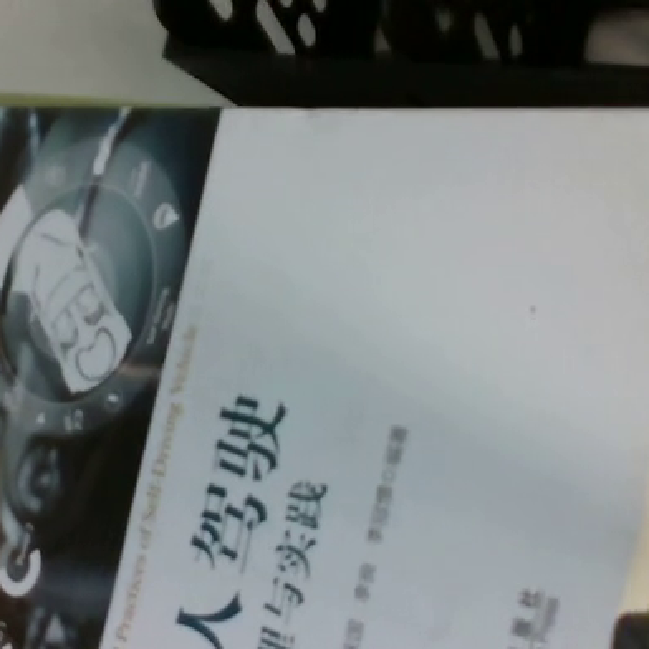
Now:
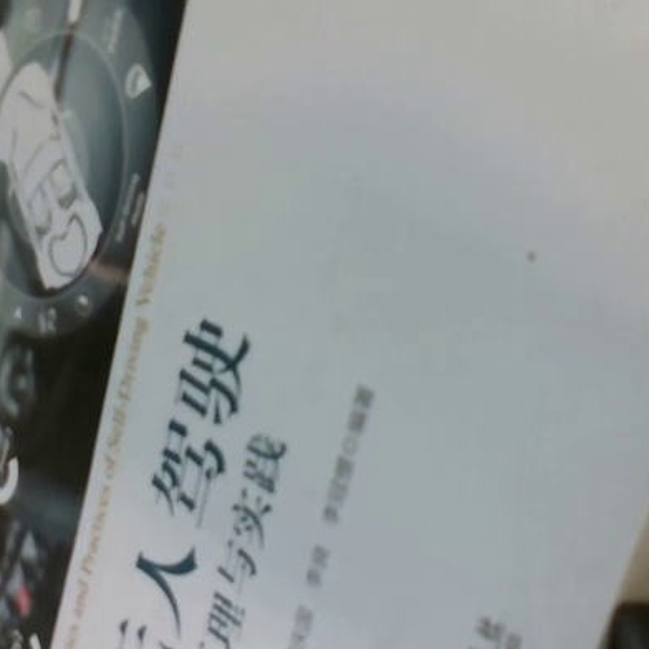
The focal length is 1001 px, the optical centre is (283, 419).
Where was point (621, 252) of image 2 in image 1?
[379, 370]
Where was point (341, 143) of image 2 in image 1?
[205, 313]
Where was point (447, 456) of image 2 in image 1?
[285, 507]
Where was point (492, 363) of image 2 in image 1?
[309, 444]
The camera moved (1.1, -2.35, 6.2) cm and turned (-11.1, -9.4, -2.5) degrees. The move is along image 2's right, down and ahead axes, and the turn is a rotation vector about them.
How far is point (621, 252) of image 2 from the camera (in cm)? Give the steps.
Match in image 1: (379, 370)
Lens distortion: small
Corrected for the turn = (379, 370) rotated by (11.1, 9.4, 2.5) degrees = (561, 175)
Disparity in y = 175 − 252 = -77 px
Pixels from centre = 175 − 419 = -244 px
Depth = (focal length × move down − pixels from centre × move ahead) ÷ disparity = (1001 × (-2.35) − (-244) × 6.2) ÷ (-77) = (-2352.35 − (-1512.8)) ÷ (-77) = -839.55 ÷ (-77) = 10.9 cm
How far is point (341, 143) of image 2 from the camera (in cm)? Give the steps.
Match in image 1: (205, 313)
Lens distortion: small
Corrected for the turn = (205, 313) rotated by (11.1, 9.4, 2.5) degrees = (380, 110)
Disparity in x = 380 − 341 = 39 px
Pixels from centre = 380 − 283 = 97 px
Depth = (focal length × move right − pixels from centre × move ahead) ÷ disparity = (1001 × 1.1 − 97 × 6.2) ÷ 39 = (1101.1 − 601.4) ÷ 39 = 499.7 ÷ 39 = 12.8 cm
